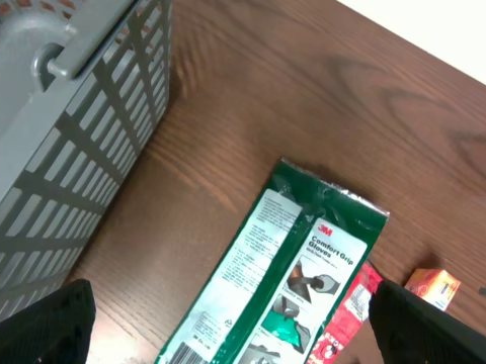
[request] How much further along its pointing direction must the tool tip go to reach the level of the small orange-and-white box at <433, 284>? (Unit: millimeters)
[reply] Roughly 198 mm
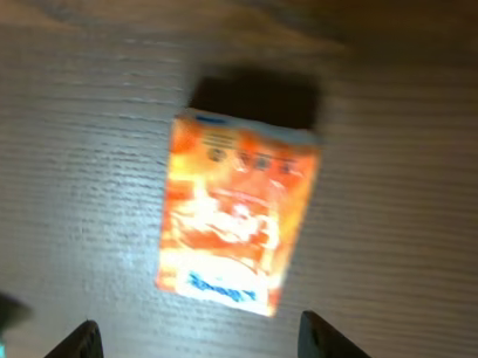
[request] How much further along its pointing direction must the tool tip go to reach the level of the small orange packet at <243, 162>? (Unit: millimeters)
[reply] Roughly 51 mm
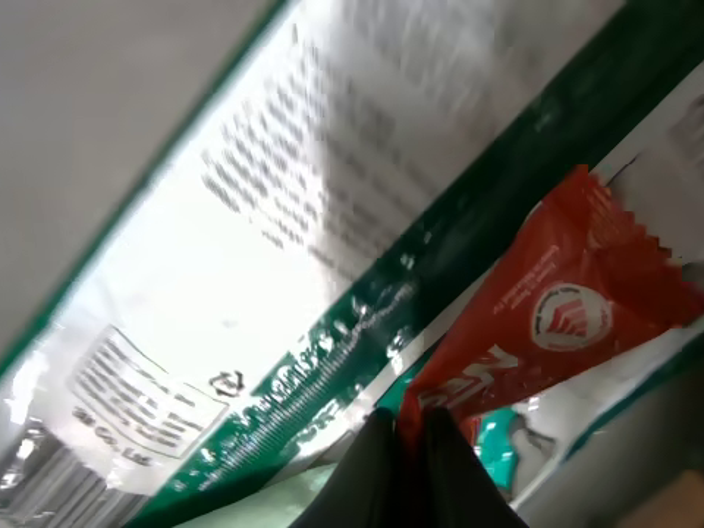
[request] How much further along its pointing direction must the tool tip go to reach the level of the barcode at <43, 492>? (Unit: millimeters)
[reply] Roughly 18 mm
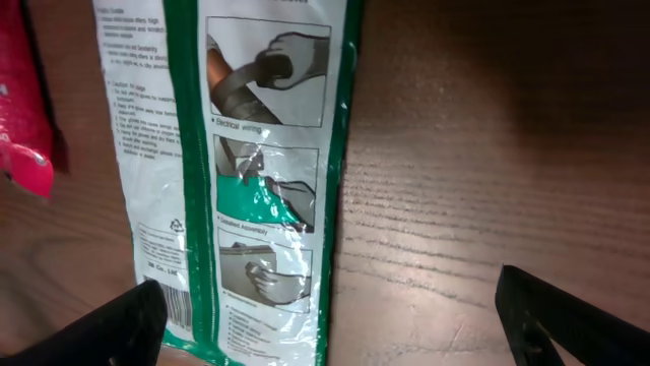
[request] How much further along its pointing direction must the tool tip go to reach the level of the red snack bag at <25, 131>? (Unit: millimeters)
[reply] Roughly 117 mm
